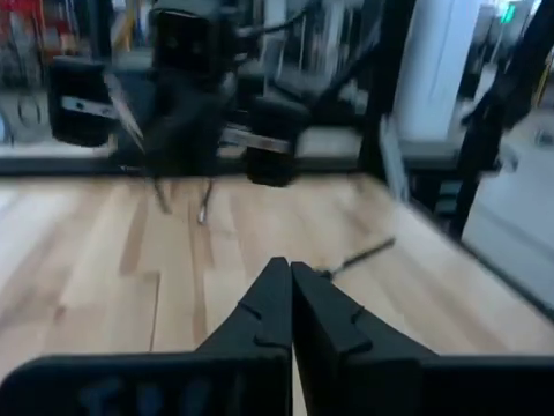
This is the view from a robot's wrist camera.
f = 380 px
**Of the two, the surface at (356, 371) and the surface at (194, 232), which one is farther back?**
the surface at (194, 232)

**What's the camera's distance to the surface at (19, 222)? Round it.**
45 centimetres

**Could you estimate how far the surface at (541, 324) is from the camera? Round it.**
36 centimetres

